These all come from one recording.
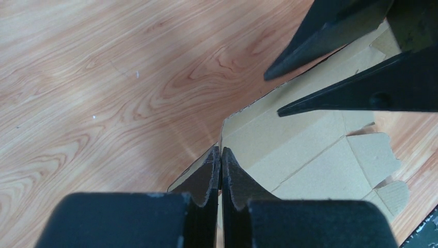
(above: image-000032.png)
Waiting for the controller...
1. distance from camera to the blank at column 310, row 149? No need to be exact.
~29 cm
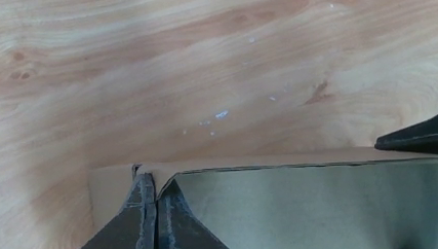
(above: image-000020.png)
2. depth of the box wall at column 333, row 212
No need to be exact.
~19 cm
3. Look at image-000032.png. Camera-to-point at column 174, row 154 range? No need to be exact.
~25 cm
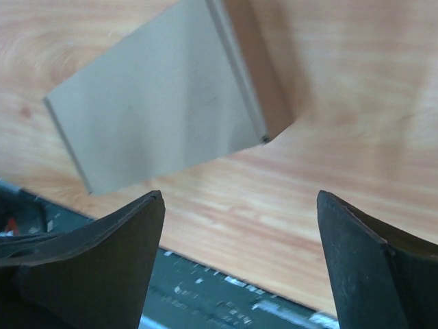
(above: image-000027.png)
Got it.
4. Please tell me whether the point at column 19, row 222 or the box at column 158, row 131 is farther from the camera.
The point at column 19, row 222
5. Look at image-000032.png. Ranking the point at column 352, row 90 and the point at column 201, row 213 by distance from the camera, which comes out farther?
The point at column 352, row 90
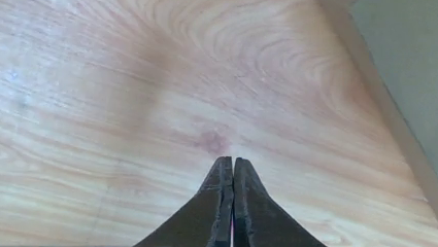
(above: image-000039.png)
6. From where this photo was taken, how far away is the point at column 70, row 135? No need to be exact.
~21 cm
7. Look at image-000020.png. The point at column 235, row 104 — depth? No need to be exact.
~29 cm
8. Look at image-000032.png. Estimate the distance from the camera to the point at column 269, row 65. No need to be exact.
~28 cm
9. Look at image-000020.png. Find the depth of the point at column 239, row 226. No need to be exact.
~17 cm
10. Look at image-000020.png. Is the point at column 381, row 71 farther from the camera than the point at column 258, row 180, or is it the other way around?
The point at column 381, row 71
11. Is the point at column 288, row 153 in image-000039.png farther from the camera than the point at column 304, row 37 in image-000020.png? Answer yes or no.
No
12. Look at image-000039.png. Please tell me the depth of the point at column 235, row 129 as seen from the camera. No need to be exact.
~22 cm
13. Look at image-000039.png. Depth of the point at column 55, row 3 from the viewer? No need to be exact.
~19 cm
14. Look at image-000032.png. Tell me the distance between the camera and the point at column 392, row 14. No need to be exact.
~12 cm
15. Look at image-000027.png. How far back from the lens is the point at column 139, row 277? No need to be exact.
~12 cm
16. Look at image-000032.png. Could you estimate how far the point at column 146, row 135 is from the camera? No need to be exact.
~25 cm
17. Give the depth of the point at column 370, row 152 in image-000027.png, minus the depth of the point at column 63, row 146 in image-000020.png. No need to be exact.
-5 cm
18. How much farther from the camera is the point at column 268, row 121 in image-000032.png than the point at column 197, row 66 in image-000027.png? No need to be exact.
9 cm
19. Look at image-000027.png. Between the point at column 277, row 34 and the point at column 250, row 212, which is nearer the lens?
The point at column 277, row 34
